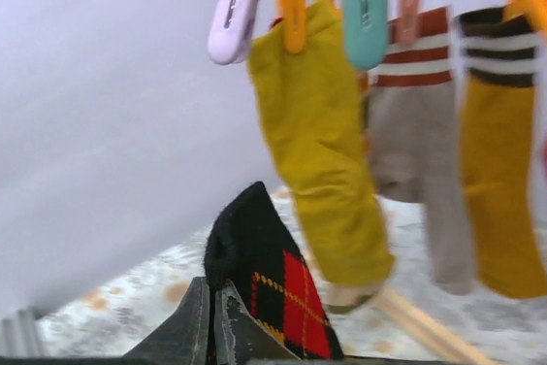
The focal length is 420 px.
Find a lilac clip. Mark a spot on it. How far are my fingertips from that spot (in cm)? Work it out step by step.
Where the fingertips would meet: at (214, 289), depth ≈ 14.9 cm
Lilac clip: at (233, 23), depth ≈ 17.5 cm
Forward = object depth - fingertip depth = 17.5 - 14.9 = 2.6 cm
Right of the fingertips ≈ 0.8 cm
Down from the fingertips ≈ -10.8 cm
Total distance = √(forward² + right² + down²) = √(2.6² + 0.8² + (-10.8)²) = 11.1 cm
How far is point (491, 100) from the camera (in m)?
0.35
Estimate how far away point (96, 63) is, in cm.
64.1
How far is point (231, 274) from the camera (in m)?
0.14
